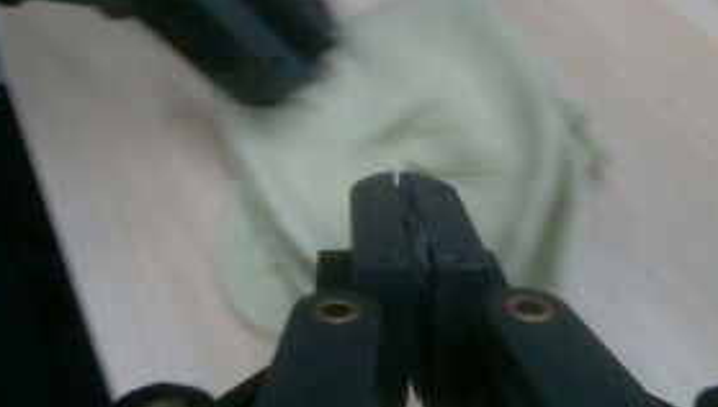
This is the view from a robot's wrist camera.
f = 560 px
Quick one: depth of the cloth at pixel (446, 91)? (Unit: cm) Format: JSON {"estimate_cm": 15.4}
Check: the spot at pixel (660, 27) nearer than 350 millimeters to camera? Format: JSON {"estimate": true}
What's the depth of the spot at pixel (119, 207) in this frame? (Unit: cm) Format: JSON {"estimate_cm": 16.0}
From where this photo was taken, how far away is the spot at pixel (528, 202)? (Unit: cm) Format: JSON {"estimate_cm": 14.6}
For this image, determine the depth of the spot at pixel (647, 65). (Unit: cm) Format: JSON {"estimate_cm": 16.2}
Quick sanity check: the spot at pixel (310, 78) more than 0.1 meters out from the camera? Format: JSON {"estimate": true}
